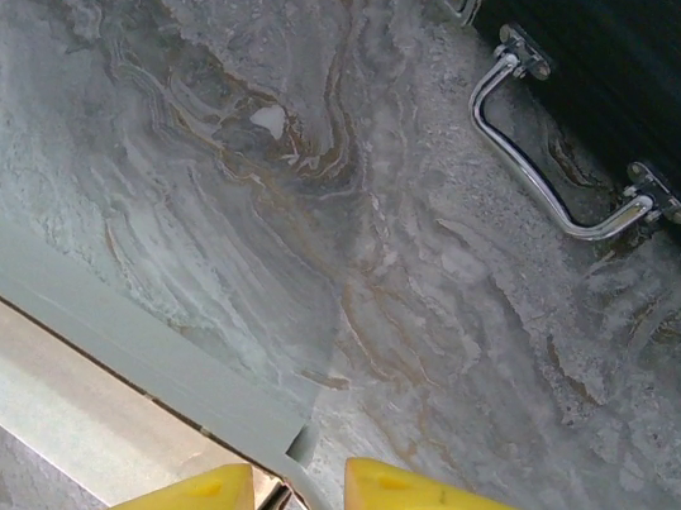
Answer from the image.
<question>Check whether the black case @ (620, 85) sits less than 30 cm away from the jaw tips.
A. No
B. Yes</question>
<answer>B. Yes</answer>
